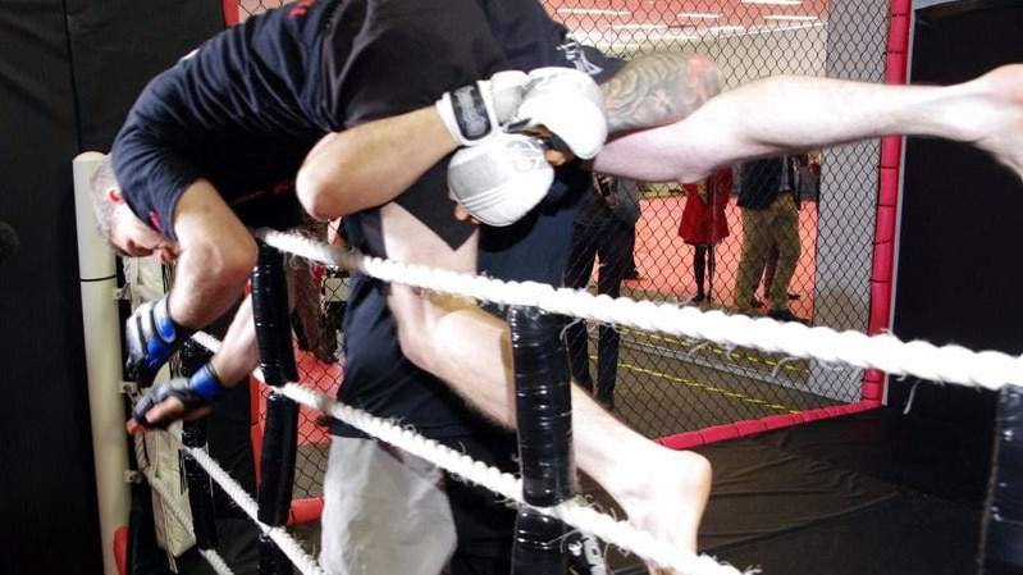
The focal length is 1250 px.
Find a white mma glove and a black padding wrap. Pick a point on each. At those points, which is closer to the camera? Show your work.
White mma glove: at (499, 178), depth ≈ 255.4 cm
Black padding wrap: at (191, 465), depth ≈ 383.6 cm
Depths: 255.4 < 383.6
Answer: white mma glove
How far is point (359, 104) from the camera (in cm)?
261.7
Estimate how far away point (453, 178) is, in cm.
259.6
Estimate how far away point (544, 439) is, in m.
2.214
